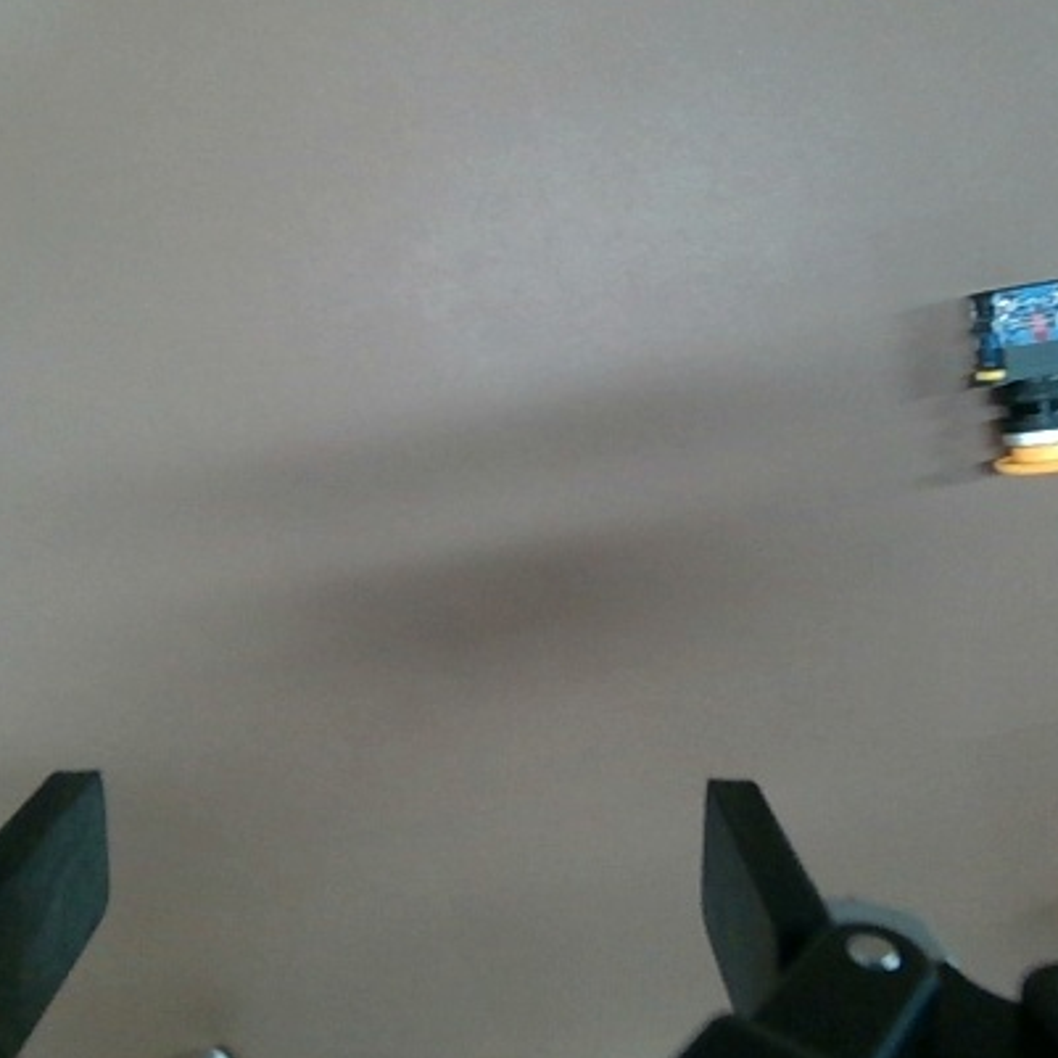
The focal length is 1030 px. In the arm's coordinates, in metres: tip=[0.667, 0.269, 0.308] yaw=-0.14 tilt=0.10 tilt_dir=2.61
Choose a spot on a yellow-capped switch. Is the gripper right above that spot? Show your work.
Yellow-capped switch: at (1030, 386)
Where the gripper would land: (513, 511)
Gap right in the picture ≈ 0.217 m
Gap up in the picture ≈ 0.057 m
Picture right, in the arm's axes = (cos(yaw), sin(yaw)) = (cos(-0.14), sin(-0.14)) = (0.990, -0.140)
Picture up, in the arm's axes = (-sin(yaw), cos(yaw)) = (0.140, 0.990)
Move = gap right * picture right + gap up * picture up = 0.217 * (0.990, -0.140) + 0.057 * (0.140, 0.990) = (0.223, 0.026) m
Target = tip + move = (0.667, 0.269) + (0.223, 0.026) = (0.890, 0.295) m
Distance to move = sqrt(0.223^2 + 0.026^2) = 0.225 m
Lined up (within 0.02 m)? 0.225 >= 0.02, so no
